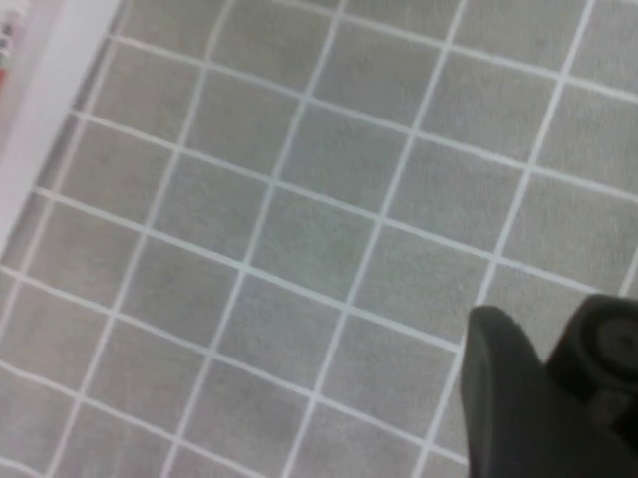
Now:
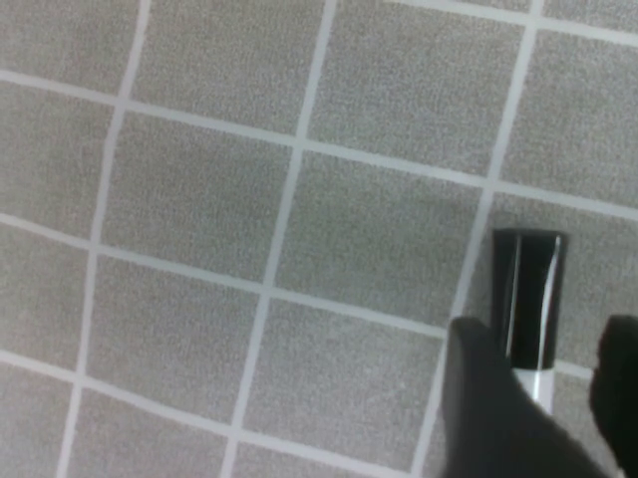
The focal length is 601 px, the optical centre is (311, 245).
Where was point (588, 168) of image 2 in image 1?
[589, 164]
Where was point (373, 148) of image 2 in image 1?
[459, 140]
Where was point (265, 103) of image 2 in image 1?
[396, 106]
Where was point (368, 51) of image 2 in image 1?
[463, 83]
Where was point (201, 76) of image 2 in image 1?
[358, 87]
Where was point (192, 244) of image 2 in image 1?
[337, 186]
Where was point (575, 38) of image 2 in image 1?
[587, 90]
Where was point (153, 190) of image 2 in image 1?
[316, 151]
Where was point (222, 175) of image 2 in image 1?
[362, 147]
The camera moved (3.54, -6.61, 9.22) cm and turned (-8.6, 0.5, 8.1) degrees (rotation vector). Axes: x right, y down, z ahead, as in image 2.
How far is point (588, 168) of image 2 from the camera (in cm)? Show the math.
Same point in image 1: (589, 164)
Lens distortion: small
Without the rotation = (589, 164) rotated by (8.6, -0.5, -8.1) degrees = (572, 30)
Shift in y = 30 - 168 = -138 px
Pixels from centre = 30 - 245 = -215 px
Depth = (focal length * move down - pixels from centre * move ahead) / shift = (601 * (-6.61) - (-215) * 9.22) / (-138) = (-3972.61 - (-1982.3)) / (-138) = -1990.31 / (-138) = 14.4 cm
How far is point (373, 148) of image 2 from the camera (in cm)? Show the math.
Same point in image 1: (459, 140)
Lens distortion: small
Without the rotation = (459, 140) rotated by (8.6, -0.5, -8.1) degrees = (436, 24)
Shift in y = 24 - 148 = -124 px
Pixels from centre = 24 - 245 = -221 px
Depth = (focal length * move down - pixels from centre * move ahead) / shift = (601 * (-6.61) - (-221) * 9.22) / (-124) = (-3972.61 - (-2037.62)) / (-124) = -1934.99 / (-124) = 15.6 cm
